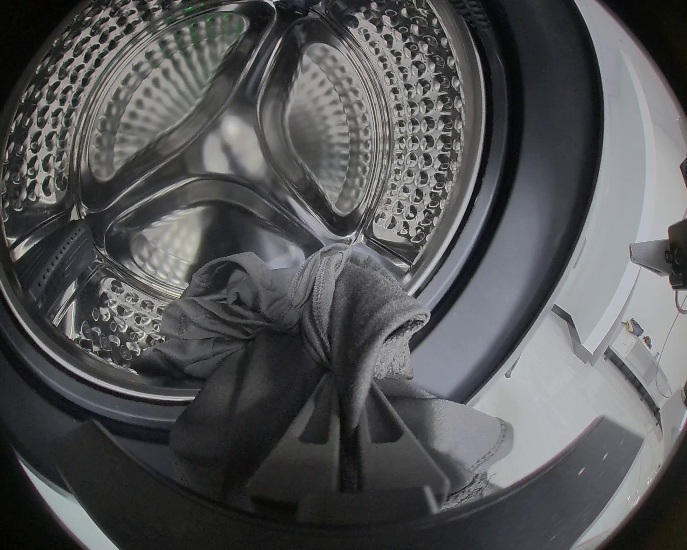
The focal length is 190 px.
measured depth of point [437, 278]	4.7 inches
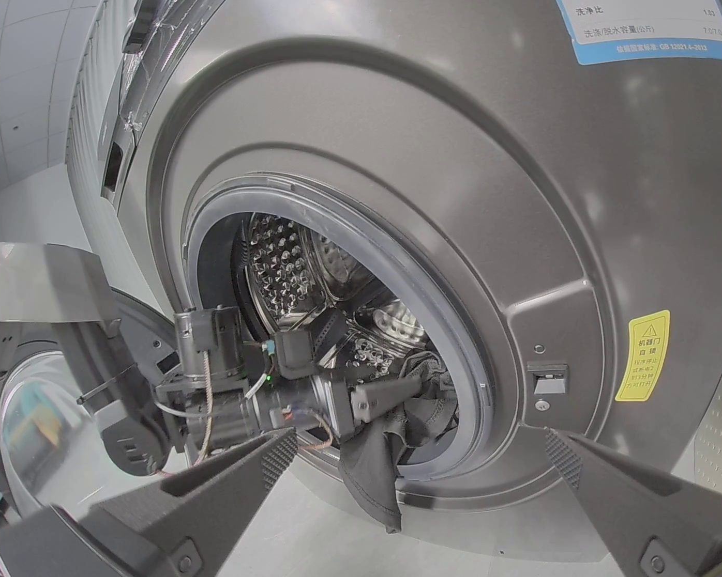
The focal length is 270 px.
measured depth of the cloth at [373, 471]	8.8 inches
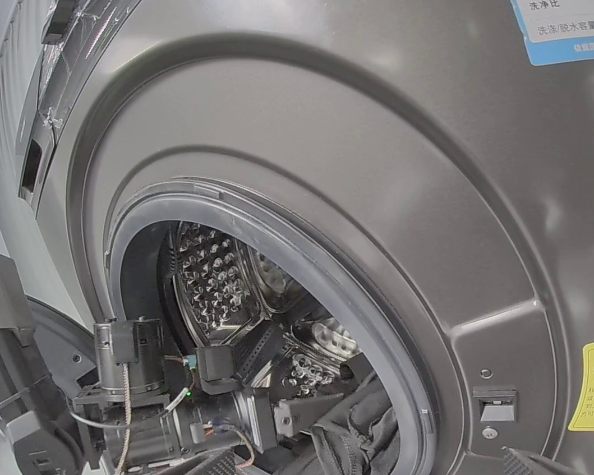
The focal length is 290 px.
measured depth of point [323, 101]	4.3 inches
